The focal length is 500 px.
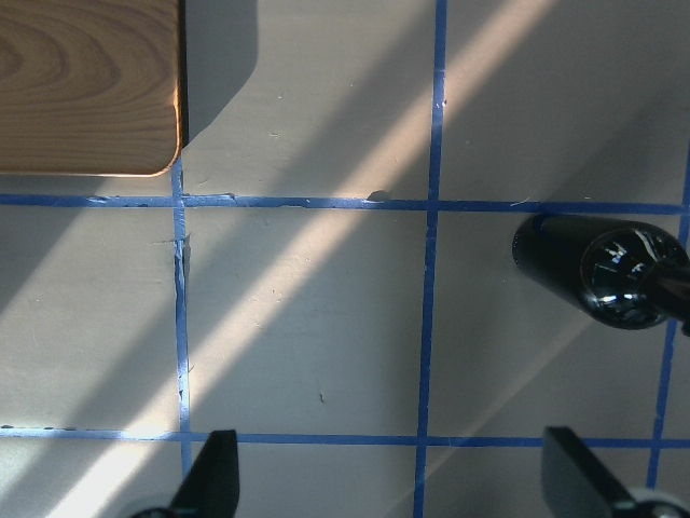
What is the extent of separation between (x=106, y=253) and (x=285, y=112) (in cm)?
21.8

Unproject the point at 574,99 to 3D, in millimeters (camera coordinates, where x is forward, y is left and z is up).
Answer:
(456, -206, 145)

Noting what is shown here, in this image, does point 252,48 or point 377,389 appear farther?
point 377,389

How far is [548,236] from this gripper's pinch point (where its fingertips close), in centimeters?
30.0

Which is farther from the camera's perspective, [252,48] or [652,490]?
[652,490]

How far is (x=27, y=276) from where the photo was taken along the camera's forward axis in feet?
1.582

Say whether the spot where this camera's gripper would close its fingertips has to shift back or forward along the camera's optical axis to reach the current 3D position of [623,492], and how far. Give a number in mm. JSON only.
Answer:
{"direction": "back", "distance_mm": 49}

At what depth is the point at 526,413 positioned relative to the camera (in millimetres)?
503

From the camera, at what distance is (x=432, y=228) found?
47.5 centimetres

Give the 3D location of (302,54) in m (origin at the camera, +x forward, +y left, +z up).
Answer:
(0.450, 0.043, 0.184)

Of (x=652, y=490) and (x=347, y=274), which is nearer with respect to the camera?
(x=347, y=274)

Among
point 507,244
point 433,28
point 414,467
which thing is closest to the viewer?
point 433,28

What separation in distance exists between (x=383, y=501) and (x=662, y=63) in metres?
0.502

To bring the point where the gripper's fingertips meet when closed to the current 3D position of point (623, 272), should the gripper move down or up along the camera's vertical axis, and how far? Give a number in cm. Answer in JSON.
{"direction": "up", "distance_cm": 5.0}

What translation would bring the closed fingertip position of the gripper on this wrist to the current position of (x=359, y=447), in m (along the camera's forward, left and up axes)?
(0.349, 0.002, -0.134)

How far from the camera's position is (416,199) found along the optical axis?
1.543 feet

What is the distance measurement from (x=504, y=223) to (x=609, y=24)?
0.200 metres

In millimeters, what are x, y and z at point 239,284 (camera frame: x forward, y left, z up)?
(483, 106, -25)

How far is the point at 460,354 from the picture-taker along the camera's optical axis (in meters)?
0.494

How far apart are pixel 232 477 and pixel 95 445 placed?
1.485 ft

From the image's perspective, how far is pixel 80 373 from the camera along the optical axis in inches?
19.58

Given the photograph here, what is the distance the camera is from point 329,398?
0.501 meters

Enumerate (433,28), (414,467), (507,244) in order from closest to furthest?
(433,28) < (507,244) < (414,467)

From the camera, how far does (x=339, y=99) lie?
0.456m

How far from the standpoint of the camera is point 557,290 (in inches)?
14.89

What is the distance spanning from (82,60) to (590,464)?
1.634 ft

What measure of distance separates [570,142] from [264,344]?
34.9 cm
